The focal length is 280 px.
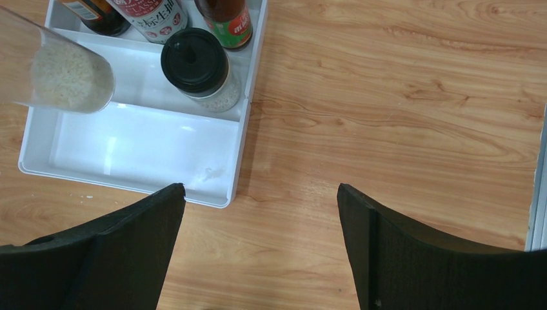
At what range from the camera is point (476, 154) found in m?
0.36

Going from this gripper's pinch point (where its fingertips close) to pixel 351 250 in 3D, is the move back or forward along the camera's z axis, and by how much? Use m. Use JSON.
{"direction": "back", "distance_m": 0.025}

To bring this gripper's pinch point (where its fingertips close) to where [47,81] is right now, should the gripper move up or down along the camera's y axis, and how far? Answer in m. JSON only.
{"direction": "up", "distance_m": 0.078}

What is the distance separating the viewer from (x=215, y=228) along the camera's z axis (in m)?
0.37

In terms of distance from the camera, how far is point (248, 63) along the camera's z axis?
14.60 inches

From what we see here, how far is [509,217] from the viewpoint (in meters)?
0.36

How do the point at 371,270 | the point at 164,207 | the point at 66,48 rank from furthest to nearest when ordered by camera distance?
1. the point at 66,48
2. the point at 164,207
3. the point at 371,270

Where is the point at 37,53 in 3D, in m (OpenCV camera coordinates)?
(-0.179, -0.076, 0.210)

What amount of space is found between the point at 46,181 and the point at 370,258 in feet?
1.46

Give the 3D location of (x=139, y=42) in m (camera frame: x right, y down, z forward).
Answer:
(-0.170, -0.144, 0.356)

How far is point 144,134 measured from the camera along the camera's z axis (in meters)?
0.38

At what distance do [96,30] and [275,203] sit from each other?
326 mm

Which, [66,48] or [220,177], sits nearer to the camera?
[66,48]

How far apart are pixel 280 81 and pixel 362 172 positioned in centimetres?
16.2

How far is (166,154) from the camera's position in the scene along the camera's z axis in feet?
1.23

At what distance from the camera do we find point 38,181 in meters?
0.38

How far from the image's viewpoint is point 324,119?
0.37 m

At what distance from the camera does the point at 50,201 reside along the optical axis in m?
0.38

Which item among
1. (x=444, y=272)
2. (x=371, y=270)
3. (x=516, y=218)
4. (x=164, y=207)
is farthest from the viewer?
(x=516, y=218)

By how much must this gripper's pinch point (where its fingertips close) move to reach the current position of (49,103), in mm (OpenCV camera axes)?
(-185, -63, 88)

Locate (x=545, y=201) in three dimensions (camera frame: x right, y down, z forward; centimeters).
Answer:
(35.6, 6.2, 35.7)

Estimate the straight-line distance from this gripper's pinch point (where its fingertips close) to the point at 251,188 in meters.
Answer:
0.22

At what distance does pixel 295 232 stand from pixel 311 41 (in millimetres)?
257

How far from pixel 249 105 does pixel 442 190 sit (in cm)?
27.4

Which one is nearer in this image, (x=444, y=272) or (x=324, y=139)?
(x=444, y=272)

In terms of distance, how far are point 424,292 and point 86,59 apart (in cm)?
29.0

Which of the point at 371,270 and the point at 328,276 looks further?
the point at 328,276
